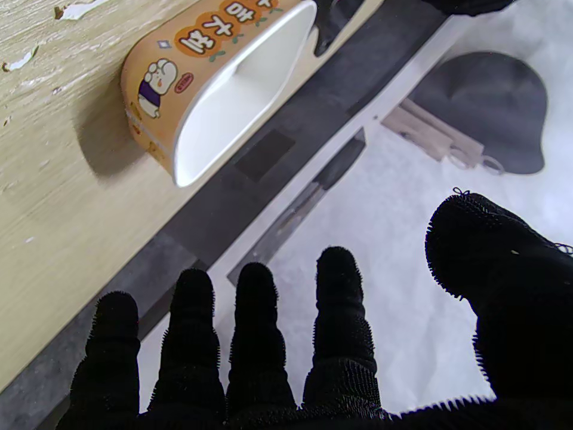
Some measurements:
Is the spot at pixel (181, 184) more than 200 mm from where the picture was taken?

Yes

Which is further into the scene, the spot at pixel (463, 70) or the spot at pixel (219, 65)?

The spot at pixel (463, 70)

Between the spot at pixel (326, 209) and the spot at pixel (339, 137), which is at greater depth?

The spot at pixel (339, 137)

